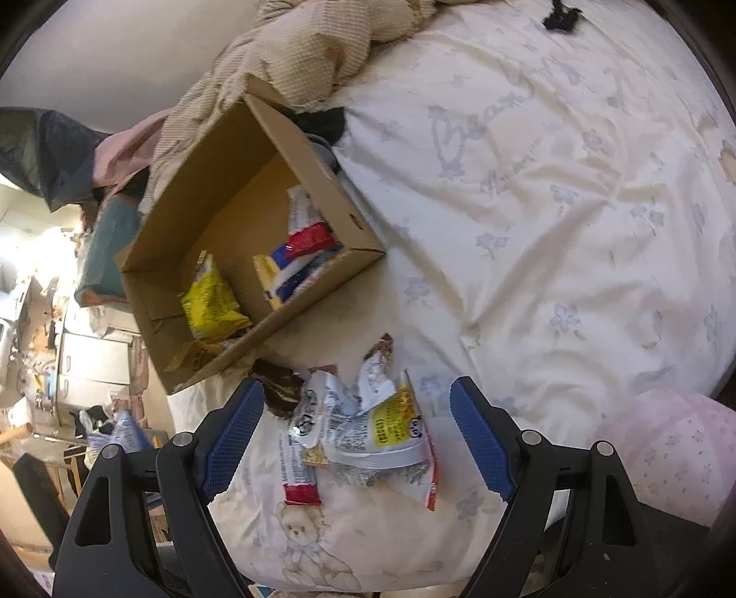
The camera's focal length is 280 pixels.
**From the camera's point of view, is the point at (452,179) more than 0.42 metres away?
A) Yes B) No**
B

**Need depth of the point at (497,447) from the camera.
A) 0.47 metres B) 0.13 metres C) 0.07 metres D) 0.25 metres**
C

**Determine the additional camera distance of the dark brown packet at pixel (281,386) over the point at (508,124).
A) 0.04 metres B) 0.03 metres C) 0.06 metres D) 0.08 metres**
D

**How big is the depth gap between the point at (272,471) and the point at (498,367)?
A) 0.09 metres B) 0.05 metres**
A

